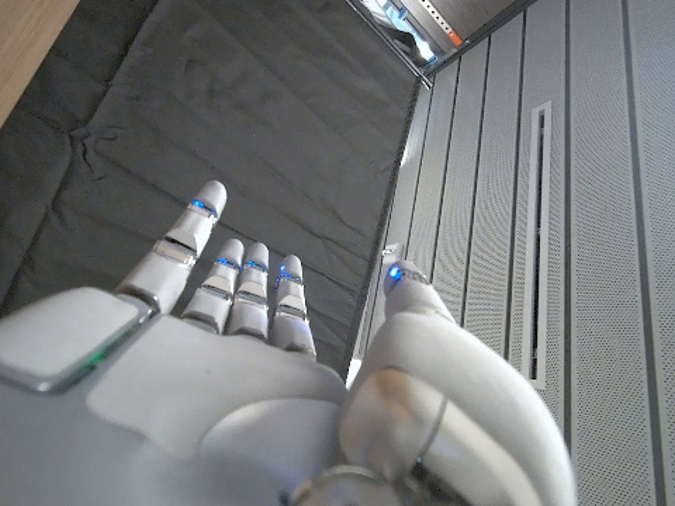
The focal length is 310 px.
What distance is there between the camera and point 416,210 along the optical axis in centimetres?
210.0

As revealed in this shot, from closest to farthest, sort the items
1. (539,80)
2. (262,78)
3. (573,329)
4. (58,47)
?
1. (58,47)
2. (262,78)
3. (573,329)
4. (539,80)

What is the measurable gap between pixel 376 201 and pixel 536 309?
2.885 ft

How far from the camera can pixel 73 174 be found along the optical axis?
0.507 metres

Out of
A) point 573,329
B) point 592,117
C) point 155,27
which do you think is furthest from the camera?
point 592,117

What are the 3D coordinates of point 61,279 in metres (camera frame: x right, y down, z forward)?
(-0.471, 0.041, 0.484)

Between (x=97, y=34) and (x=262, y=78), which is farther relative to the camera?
(x=262, y=78)

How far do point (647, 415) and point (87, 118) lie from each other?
5.472 feet

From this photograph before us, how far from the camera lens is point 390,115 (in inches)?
43.19

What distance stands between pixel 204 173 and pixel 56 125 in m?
0.264

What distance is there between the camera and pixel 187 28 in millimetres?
670

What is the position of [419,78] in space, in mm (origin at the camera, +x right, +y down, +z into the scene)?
(297, -598, 1208)

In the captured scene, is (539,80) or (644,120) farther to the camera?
(539,80)

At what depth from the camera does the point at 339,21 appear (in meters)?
0.969

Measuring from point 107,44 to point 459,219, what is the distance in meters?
1.697

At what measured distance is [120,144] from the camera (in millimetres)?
565

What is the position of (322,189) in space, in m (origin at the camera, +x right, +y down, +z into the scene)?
(-0.048, -0.171, 0.912)

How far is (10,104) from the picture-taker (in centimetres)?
39.2

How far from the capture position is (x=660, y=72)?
4.512 ft

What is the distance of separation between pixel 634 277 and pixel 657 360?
0.266m

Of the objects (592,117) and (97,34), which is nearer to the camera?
(97,34)

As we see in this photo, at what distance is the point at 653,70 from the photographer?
4.573 ft

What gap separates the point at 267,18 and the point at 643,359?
1.502 meters
